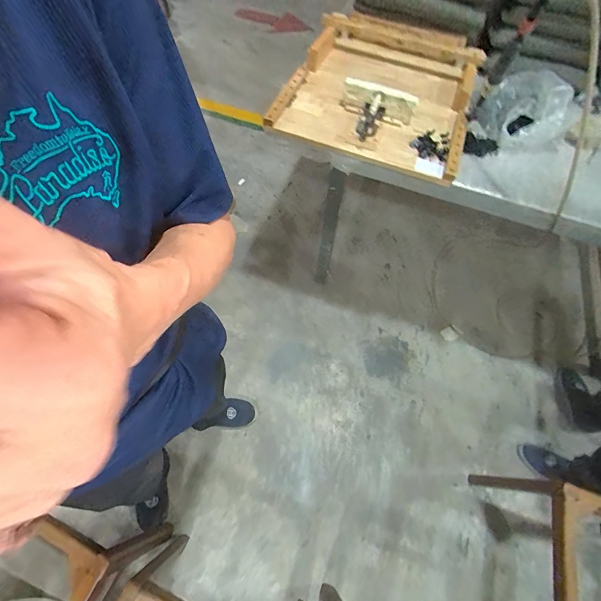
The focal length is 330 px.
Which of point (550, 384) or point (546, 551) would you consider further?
point (550, 384)

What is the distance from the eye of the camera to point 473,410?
1287 millimetres

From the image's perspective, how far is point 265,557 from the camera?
1039 millimetres

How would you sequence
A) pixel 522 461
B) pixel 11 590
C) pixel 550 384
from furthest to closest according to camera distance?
pixel 550 384 → pixel 522 461 → pixel 11 590

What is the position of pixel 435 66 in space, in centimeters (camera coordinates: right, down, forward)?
(44.5, -77.0, 107.3)

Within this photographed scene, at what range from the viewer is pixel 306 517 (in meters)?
1.125

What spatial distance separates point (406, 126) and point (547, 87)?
41.0 centimetres

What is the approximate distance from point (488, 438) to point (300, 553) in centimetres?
78.9

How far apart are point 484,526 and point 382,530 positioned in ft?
1.218

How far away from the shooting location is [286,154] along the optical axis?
1.737 meters

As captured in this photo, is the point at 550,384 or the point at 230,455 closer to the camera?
the point at 230,455

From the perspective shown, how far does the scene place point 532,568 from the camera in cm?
104.2

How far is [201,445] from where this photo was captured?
1.203 metres

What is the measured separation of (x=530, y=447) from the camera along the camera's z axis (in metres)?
1.234

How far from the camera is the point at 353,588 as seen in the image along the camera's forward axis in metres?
1.030

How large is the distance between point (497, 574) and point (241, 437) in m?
0.953

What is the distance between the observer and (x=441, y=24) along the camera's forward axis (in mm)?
1042

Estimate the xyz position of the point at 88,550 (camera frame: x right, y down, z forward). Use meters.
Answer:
(-0.462, 0.545, 0.711)

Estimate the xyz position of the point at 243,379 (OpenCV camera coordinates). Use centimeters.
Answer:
(-23.0, 31.8, 131.0)

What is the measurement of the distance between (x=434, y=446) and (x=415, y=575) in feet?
1.320

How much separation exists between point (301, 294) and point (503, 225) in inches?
43.37

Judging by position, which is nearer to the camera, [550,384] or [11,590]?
[11,590]

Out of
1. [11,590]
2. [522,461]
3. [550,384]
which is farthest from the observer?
[550,384]
